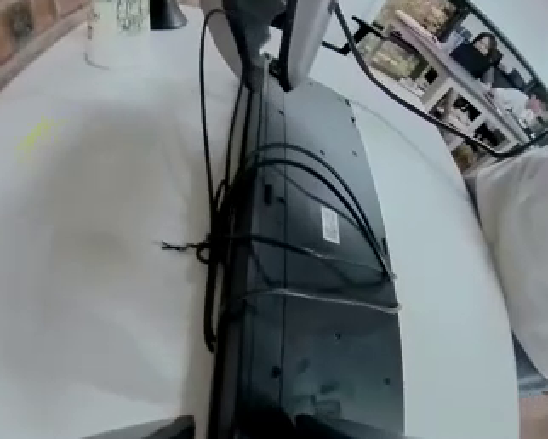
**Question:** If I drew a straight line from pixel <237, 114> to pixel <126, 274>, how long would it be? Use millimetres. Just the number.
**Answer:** 181

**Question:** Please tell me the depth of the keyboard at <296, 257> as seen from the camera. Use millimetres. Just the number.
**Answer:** 131

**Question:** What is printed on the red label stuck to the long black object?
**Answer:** The label is white, not red, and its print is too blurry to read.

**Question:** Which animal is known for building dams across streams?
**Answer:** The beaver

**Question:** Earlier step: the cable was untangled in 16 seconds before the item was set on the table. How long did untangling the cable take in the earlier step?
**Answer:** 16 seconds

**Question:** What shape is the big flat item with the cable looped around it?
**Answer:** It is a long rectangle.

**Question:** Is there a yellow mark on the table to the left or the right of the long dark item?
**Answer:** The yellow mark is on the left.

